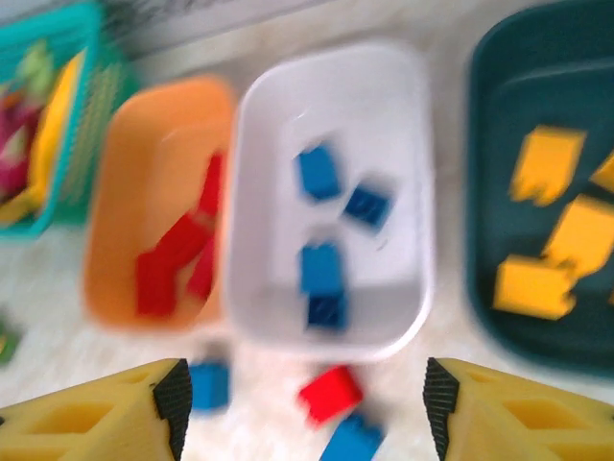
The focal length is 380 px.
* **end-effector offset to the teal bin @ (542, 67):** 18.9 centimeters right, 6.3 centimeters up, 25.8 centimeters forward
